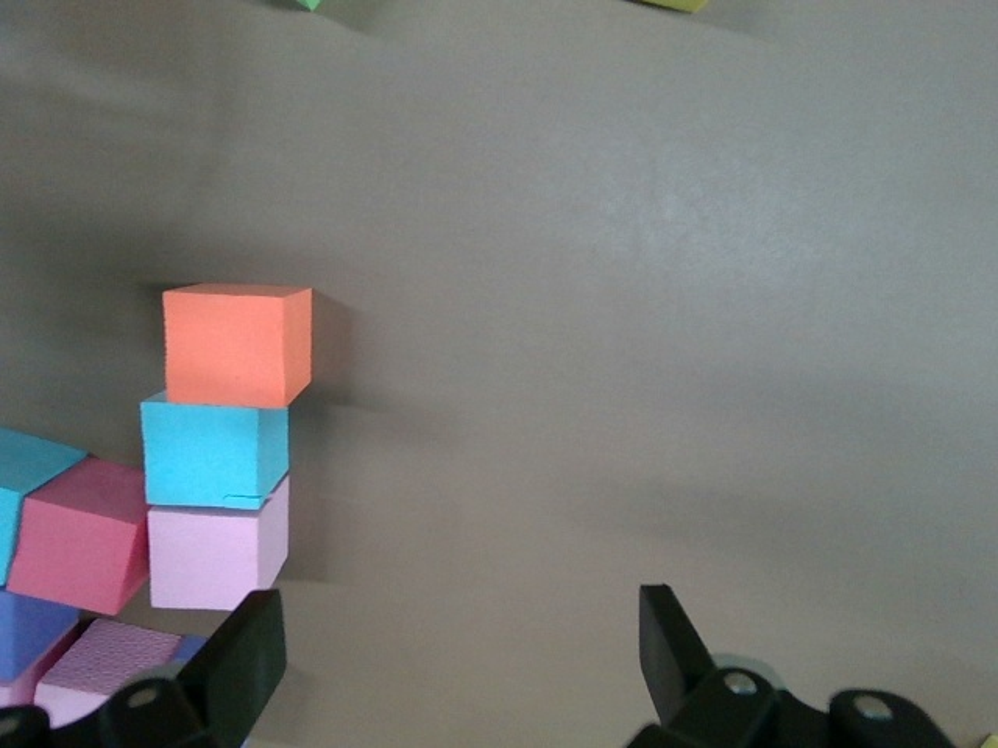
In a NumPy image array indexed as img[row, col] with row 0 at the top, is the row index of the orange block near [237, 338] larger than that of the light blue cube near [212, 455]?
(A) yes (B) no
-> (B)
With the camera held level facing north, which way from centre lies the light blue cube near [212, 455], east or west?
(A) west (B) east
-> (A)
If this photo were rotated 90 degrees counterclockwise, would the orange block near [237, 338] end up nearer the bottom or top?
(A) top (B) bottom
-> (B)
